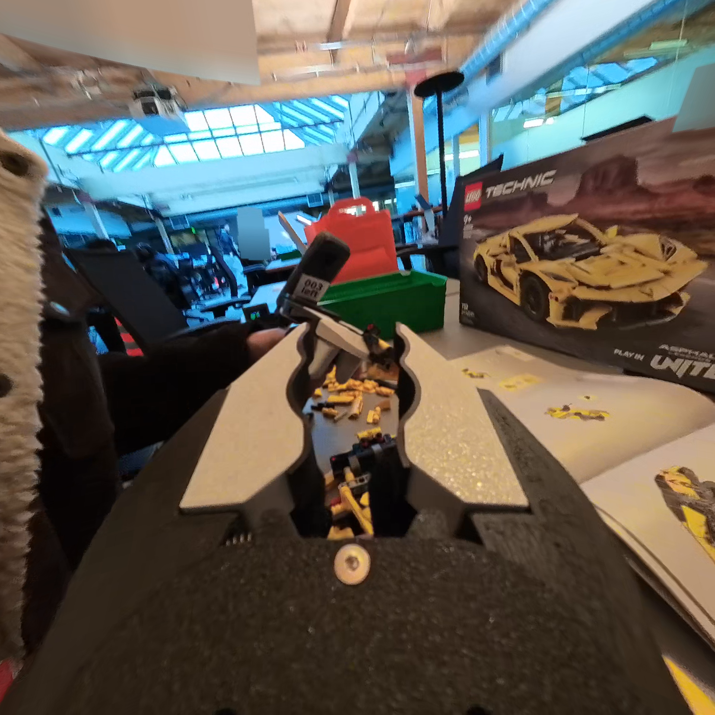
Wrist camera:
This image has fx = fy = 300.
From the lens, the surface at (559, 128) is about 408.6 centimeters away.
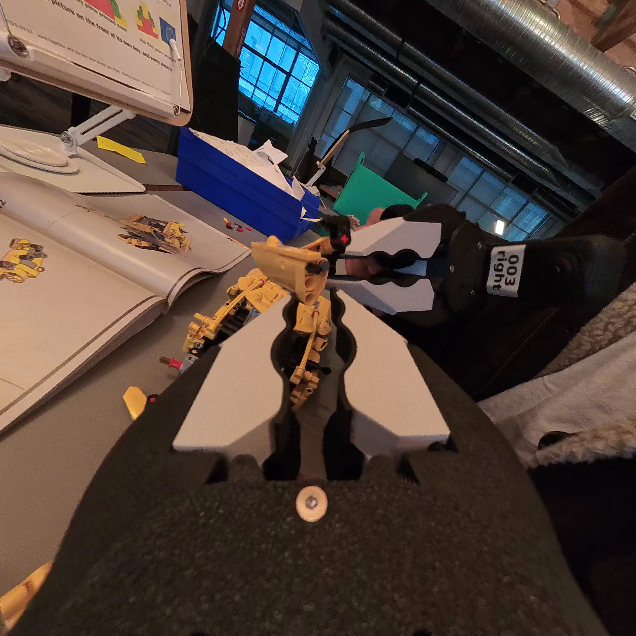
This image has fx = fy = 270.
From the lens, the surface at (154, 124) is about 342.3 centimeters away.
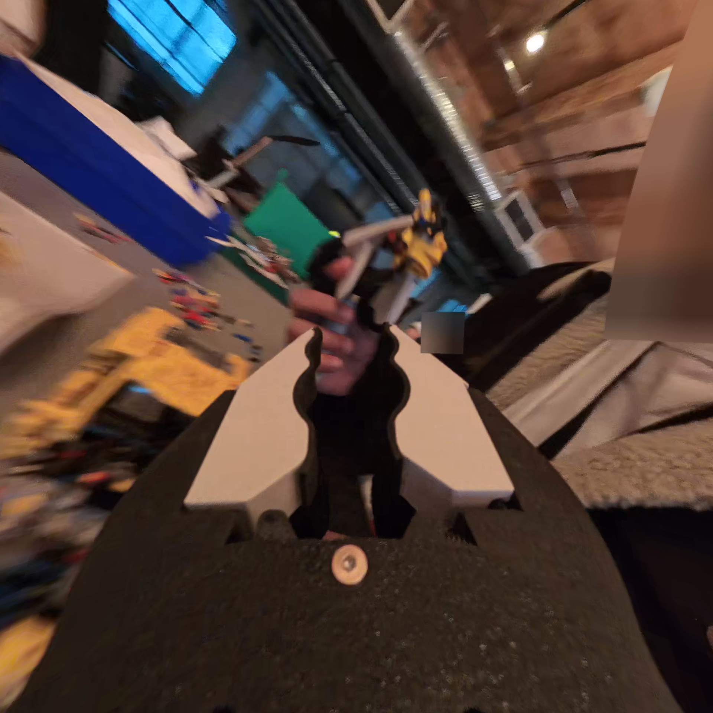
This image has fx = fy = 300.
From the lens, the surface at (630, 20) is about 208.9 centimeters away.
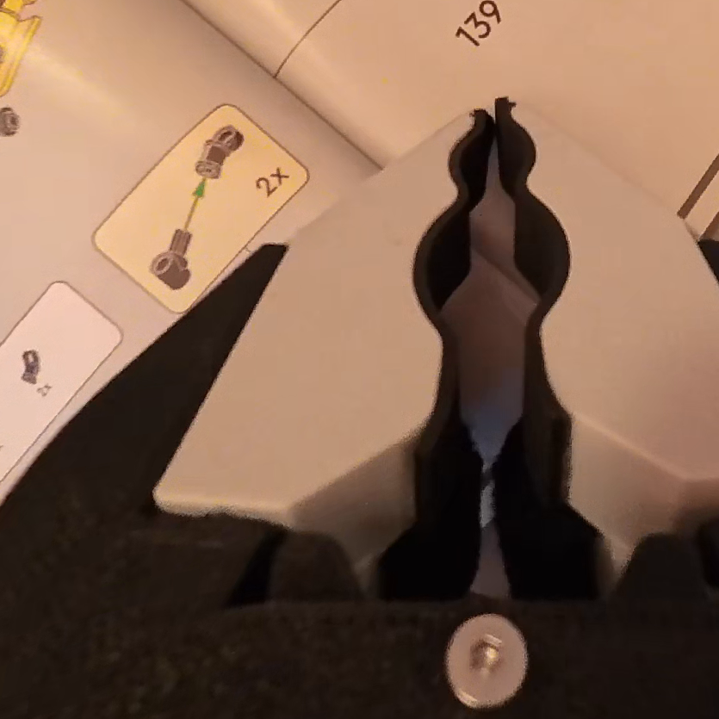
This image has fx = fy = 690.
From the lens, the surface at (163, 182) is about 13.7 centimeters away.
